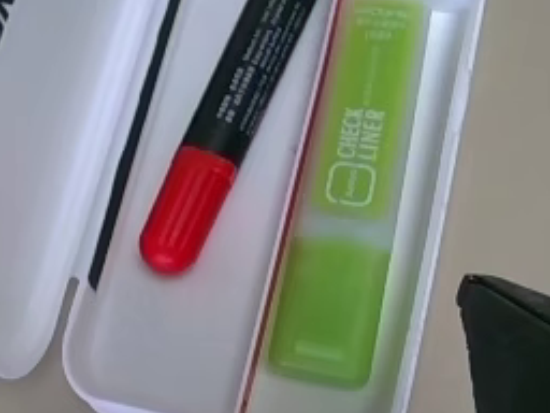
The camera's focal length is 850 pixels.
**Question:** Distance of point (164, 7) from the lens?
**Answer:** Around 25.0 cm.

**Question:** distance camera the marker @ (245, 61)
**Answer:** Around 23.7 cm.

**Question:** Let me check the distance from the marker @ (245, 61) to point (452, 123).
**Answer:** Around 5.8 cm.

